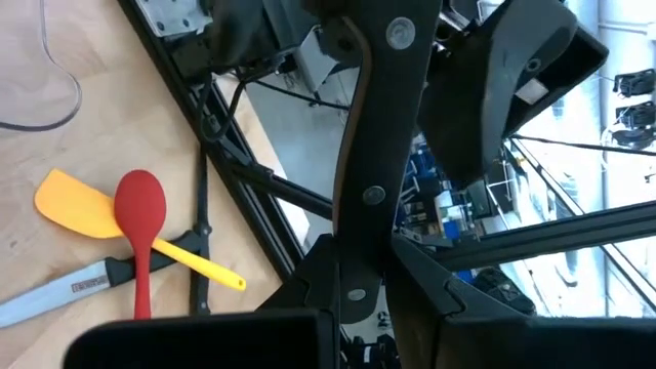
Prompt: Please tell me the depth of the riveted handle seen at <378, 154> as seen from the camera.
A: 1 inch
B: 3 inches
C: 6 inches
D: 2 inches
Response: B

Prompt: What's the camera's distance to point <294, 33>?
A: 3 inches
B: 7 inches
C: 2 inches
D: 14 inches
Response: D

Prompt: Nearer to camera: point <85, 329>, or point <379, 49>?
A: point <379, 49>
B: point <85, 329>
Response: A

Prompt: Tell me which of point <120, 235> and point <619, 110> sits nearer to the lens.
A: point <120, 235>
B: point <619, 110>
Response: A

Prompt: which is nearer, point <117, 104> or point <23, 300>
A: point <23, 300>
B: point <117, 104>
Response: A

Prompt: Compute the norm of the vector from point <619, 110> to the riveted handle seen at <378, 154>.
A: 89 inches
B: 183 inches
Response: B

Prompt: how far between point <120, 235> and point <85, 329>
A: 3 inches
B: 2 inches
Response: A

